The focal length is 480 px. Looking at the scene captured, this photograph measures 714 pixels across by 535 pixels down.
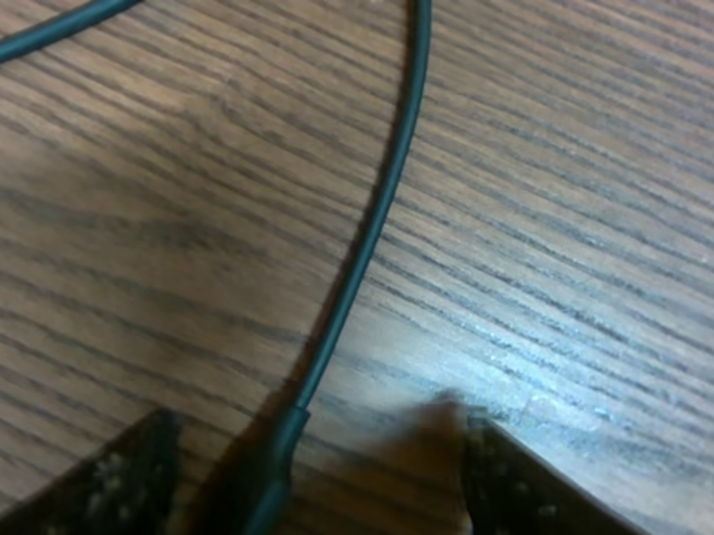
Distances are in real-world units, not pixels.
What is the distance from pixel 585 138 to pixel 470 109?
0.03 meters

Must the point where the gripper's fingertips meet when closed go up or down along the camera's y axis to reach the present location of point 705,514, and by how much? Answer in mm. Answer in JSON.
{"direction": "down", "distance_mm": 18}

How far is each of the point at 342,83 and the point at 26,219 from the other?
0.08 meters

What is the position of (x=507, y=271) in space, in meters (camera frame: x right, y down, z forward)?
(0.033, 0.001, 0.108)

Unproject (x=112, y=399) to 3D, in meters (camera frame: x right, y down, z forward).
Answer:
(-0.052, 0.028, 0.098)

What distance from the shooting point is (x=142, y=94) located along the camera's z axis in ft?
0.35

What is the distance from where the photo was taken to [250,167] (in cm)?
10.7

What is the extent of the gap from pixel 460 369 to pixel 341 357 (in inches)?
1.00

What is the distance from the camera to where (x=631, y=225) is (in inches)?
4.40

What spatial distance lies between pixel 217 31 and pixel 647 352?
0.12m

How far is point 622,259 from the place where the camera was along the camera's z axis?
111 mm

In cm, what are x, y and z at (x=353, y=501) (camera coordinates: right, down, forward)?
(-0.1, 4.8, 9.9)

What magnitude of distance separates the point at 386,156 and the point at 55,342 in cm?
8.3

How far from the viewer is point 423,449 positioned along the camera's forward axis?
4.01 inches

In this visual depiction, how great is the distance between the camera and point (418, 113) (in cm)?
11.1

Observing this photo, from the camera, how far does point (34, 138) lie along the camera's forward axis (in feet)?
0.34

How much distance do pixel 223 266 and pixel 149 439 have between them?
0.128ft

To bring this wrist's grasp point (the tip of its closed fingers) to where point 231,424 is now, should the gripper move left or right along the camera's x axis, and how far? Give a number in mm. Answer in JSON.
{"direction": "left", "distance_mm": 19}

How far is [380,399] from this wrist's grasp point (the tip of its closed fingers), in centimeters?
1.5

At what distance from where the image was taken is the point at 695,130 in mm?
116

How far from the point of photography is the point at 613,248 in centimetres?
11.1

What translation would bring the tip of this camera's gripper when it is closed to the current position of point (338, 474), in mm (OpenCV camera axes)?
(3, 9, 5)
